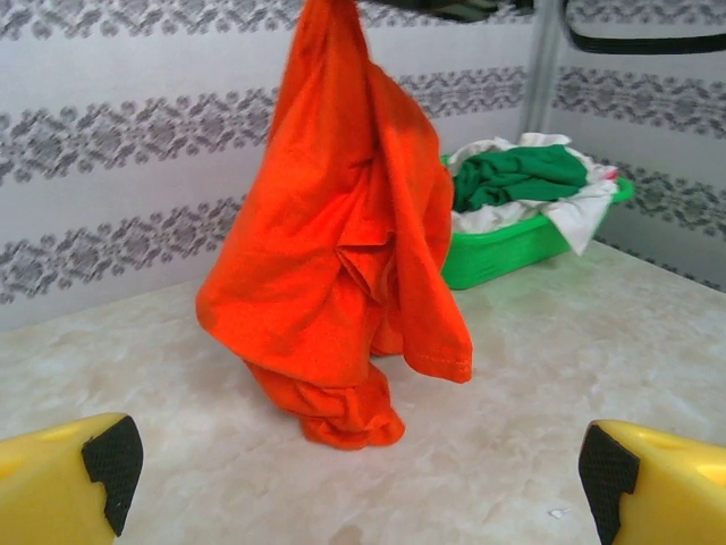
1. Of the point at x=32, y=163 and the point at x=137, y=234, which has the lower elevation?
The point at x=137, y=234.
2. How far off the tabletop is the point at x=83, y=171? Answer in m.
0.168 m.
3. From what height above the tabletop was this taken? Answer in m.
0.320 m.
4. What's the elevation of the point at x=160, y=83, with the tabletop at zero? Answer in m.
0.252 m.
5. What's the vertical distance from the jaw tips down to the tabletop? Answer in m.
0.243 m.
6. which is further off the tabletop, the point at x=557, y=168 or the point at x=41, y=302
The point at x=557, y=168.
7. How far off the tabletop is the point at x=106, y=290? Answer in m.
0.018 m.
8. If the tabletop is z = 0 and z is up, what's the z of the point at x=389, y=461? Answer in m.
0.000 m.
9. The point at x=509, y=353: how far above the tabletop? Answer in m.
0.000 m.
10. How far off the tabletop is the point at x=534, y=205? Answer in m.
0.110 m.
